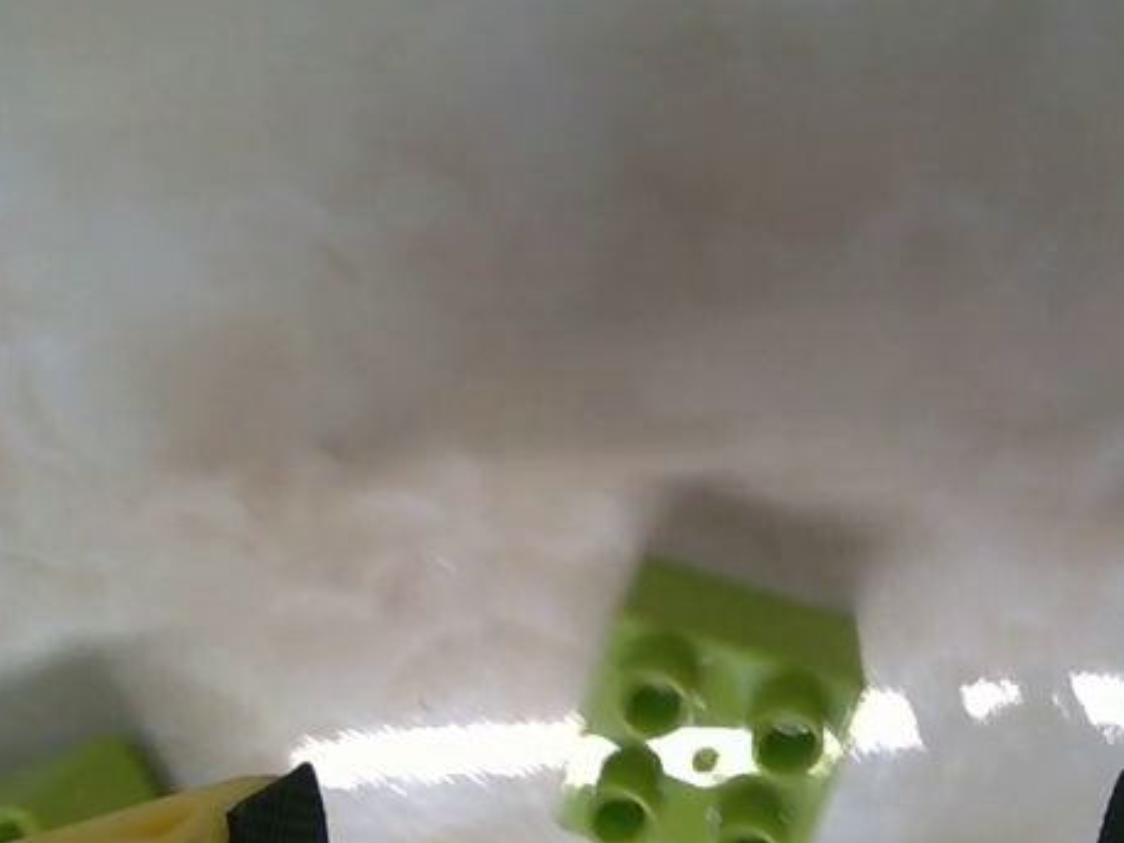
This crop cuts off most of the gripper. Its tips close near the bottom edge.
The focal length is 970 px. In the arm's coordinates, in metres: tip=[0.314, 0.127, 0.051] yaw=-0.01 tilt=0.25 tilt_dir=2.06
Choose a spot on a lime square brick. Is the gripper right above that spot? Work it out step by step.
Lime square brick: at (728, 684)
Going straight down, the gripper lands at: (730, 710)
Gap right in the picture ~ -0.001 m
Gap up in the picture ~ 0.003 m
Picture right, in the arm's axes = (cos(yaw), sin(yaw)) = (cos(-0.01), sin(-0.01)) = (1.000, -0.010)
Picture up, in the arm's axes = (-sin(yaw), cos(yaw)) = (0.010, 1.000)
Move = gap right * picture right + gap up * picture up = -0.001 * (1.000, -0.010) + 0.003 * (0.010, 1.000) = (-0.001, 0.003) m
Goal = tip + move = (0.314, 0.127) + (-0.001, 0.003) = (0.313, 0.130) m
Length of the move = sqrt((-0.001)**2 + 0.003**2) = 0.003 m
Lined up (within 0.02 m)? 0.003 < 0.02, so yes
